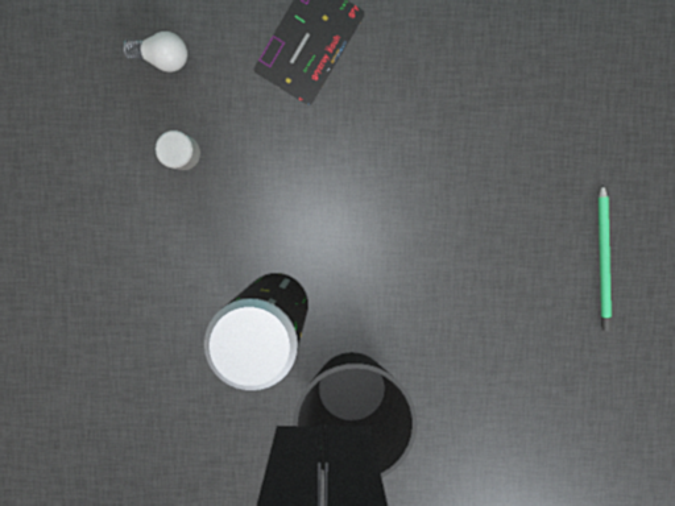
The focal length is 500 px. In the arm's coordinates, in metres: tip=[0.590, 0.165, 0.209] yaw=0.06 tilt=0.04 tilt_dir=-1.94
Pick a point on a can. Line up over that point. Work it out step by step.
Can: pixel (257, 332)
Where the gripper would land: (331, 292)
Offset right in the picture ≈ -0.040 m
Offset up in the picture ≈ -0.002 m
Picture right, in the arm's axes = (cos(yaw), sin(yaw)) = (cos(0.06), sin(0.06)) = (0.998, 0.060)
Picture up, in the arm's axes = (-sin(yaw), cos(yaw)) = (-0.060, 0.998)
Move = offset right · picture right + offset up · picture up = -0.040 · (0.998, 0.060) + (-0.002) · (-0.060, 0.998) = (-0.040, -0.004) m
Target = tip + move = (0.590, 0.165) + (-0.040, -0.004) = (0.550, 0.161) m
Length of the move = √((-0.040)² + (-0.004)²) = 0.040 m
Already lined up (within 0.02 m)? 0.040 ≥ 0.02, so no
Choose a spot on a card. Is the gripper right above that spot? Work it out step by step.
Card: pixel (309, 45)
Where the gripper would land: (331, 292)
Offset right in the picture ≈ -0.021 m
Offset up in the picture ≈ 0.199 m
Picture right, in the arm's axes = (cos(yaw), sin(yaw)) = (cos(0.06), sin(0.06)) = (0.998, 0.060)
Picture up, in the arm's axes = (-sin(yaw), cos(yaw)) = (-0.060, 0.998)
Move = offset right · picture right + offset up · picture up = -0.021 · (0.998, 0.060) + 0.199 · (-0.060, 0.998) = (-0.033, 0.197) m
Target = tip + move = (0.590, 0.165) + (-0.033, 0.197) = (0.557, 0.362) m
Length of the move = √((-0.033)² + 0.197²) = 0.200 m
Lined up (within 0.02 m)? 0.200 ≥ 0.02, so no
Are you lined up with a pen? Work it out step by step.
Pen: pixel (604, 260)
Where the gripper would land: (331, 292)
Offset right in the picture ≈ 0.221 m
Offset up in the picture ≈ 0.032 m
Picture right, in the arm's axes = (cos(yaw), sin(yaw)) = (cos(0.06), sin(0.06)) = (0.998, 0.060)
Picture up, in the arm's axes = (-sin(yaw), cos(yaw)) = (-0.060, 0.998)
Move = offset right · picture right + offset up · picture up = 0.221 · (0.998, 0.060) + 0.032 · (-0.060, 0.998) = (0.219, 0.045) m
Target = tip + move = (0.590, 0.165) + (0.219, 0.045) = (0.809, 0.210) m
Length of the move = √(0.219² + 0.045²) = 0.224 m
Lined up (within 0.02 m)? 0.224 ≥ 0.02, so no
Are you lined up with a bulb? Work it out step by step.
Bulb: pixel (158, 50)
Where the gripper would land: (331, 292)
Offset right in the picture ≈ -0.131 m
Offset up in the picture ≈ 0.183 m
Picture right, in the arm's axes = (cos(yaw), sin(yaw)) = (cos(0.06), sin(0.06)) = (0.998, 0.060)
Picture up, in the arm's axes = (-sin(yaw), cos(yaw)) = (-0.060, 0.998)
Move = offset right · picture right + offset up · picture up = -0.131 · (0.998, 0.060) + 0.183 · (-0.060, 0.998) = (-0.142, 0.175) m
Target = tip + move = (0.590, 0.165) + (-0.142, 0.175) = (0.448, 0.340) m
Length of the move = √((-0.142)² + 0.175²) = 0.225 m
Lined up (within 0.02 m)? 0.225 ≥ 0.02, so no
